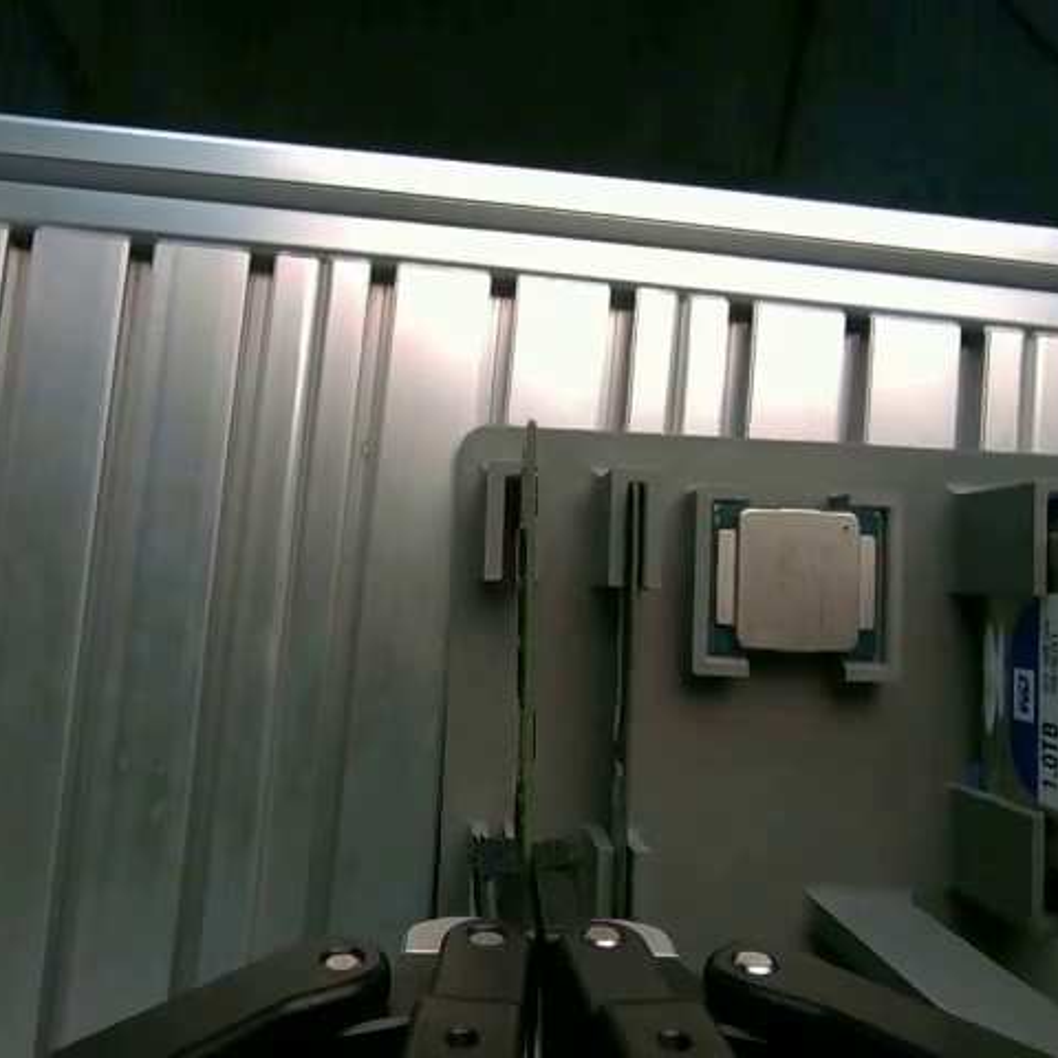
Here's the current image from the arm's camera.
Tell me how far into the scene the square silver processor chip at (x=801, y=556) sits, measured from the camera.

around 26.1 cm

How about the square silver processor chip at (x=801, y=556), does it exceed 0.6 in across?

yep

